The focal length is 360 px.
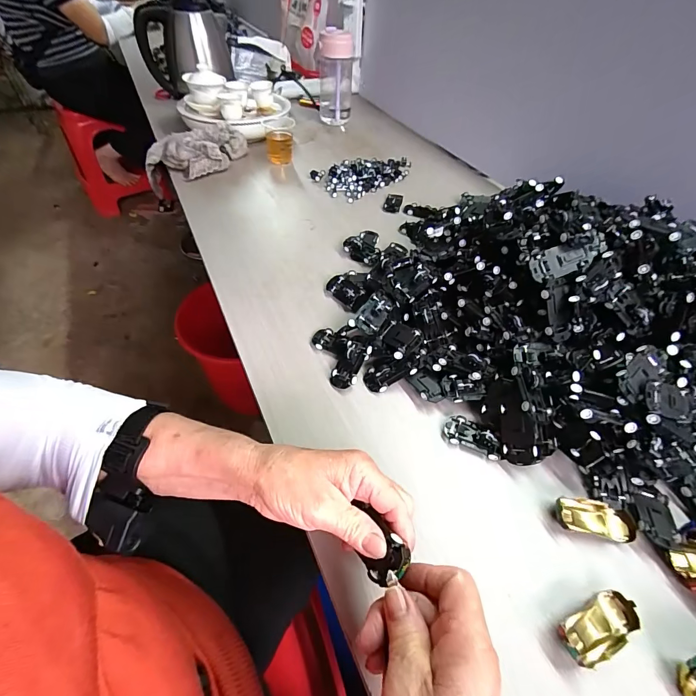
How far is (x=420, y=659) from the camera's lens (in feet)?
0.612

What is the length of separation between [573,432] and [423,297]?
8.53 inches

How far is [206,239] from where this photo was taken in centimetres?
59.1

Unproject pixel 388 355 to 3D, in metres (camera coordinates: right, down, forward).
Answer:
(0.045, 0.008, 0.412)

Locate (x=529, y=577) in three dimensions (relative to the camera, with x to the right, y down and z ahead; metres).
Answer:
(0.148, 0.187, 0.295)

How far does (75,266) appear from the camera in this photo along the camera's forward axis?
1526mm

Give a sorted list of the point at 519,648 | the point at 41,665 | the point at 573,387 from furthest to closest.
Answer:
the point at 573,387 → the point at 519,648 → the point at 41,665

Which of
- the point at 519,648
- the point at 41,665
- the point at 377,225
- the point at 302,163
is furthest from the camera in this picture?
the point at 302,163

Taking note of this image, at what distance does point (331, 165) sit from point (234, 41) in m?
0.646

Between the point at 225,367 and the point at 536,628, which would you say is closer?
the point at 536,628

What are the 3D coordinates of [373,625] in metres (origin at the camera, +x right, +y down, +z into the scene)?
(0.015, 0.163, 0.213)

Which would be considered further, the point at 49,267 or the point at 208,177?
the point at 49,267

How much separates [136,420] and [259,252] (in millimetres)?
355

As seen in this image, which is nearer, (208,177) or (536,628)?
(536,628)

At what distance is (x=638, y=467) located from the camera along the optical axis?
339 millimetres

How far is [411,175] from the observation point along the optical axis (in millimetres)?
771

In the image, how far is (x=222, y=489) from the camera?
276mm

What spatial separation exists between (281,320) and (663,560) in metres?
0.445

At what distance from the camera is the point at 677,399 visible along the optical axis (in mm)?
333

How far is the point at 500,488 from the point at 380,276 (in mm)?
293

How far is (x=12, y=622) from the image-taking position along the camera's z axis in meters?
0.151

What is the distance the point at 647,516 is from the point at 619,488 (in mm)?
29

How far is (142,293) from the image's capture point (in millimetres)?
1413
